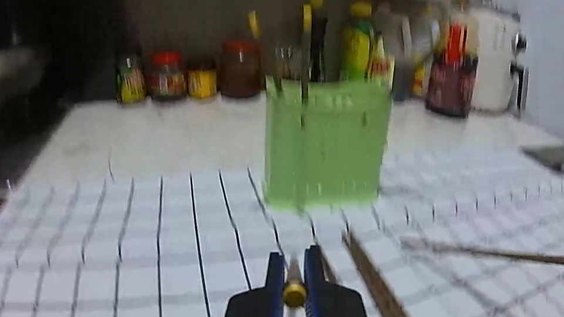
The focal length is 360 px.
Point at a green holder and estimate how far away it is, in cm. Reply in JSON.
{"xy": [325, 147], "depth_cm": 39.5}
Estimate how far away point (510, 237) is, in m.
0.38
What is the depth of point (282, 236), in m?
0.36
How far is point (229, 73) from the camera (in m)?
0.78
